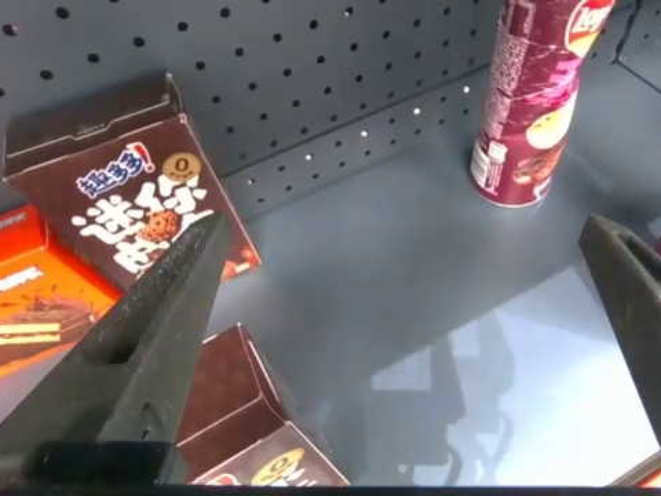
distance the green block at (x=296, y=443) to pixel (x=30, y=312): No green block in view
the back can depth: 10.8in
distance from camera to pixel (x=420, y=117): 15.1in
